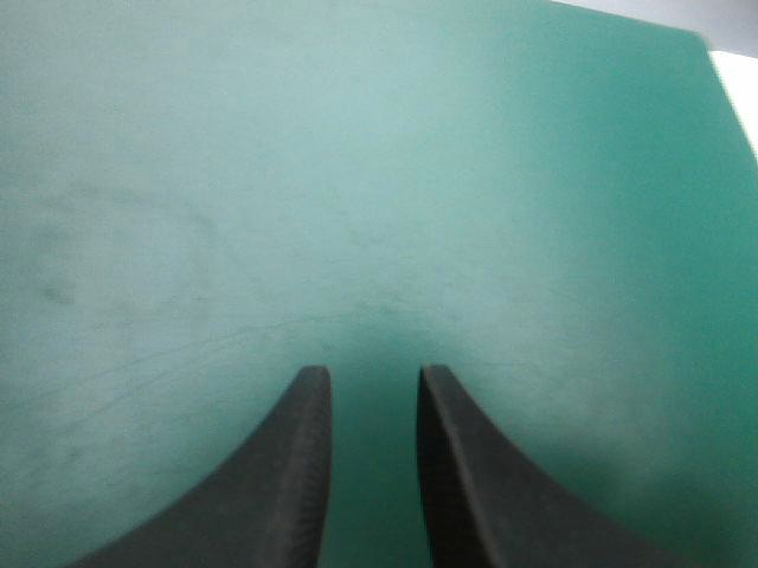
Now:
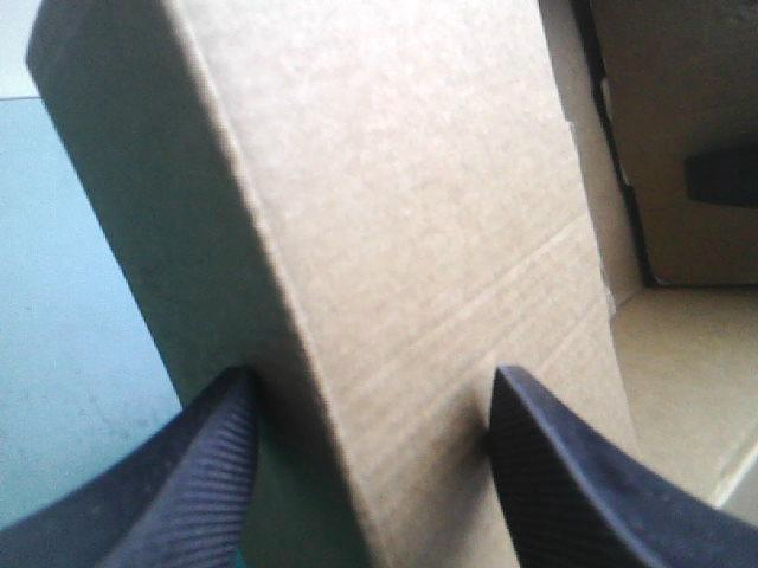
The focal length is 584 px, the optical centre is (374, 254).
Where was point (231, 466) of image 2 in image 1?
on the gripper
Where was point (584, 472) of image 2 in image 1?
on the gripper
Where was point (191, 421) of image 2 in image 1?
on the gripper
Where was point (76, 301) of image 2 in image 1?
[326, 133]
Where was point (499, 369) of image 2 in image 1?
on the gripper
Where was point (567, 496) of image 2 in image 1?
on the gripper
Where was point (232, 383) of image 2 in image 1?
on the gripper
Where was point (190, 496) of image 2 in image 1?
on the gripper
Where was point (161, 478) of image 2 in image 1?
on the gripper
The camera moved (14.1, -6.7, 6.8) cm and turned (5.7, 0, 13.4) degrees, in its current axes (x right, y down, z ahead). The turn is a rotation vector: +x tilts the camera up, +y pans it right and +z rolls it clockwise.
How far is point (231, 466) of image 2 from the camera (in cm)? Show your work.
Match in image 1: it moves with the camera, so can't triangulate
Estimated depth: about 9.8 cm
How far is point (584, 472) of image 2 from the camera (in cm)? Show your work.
Match in image 1: it moves with the camera, so can't triangulate
Estimated depth: about 7.9 cm
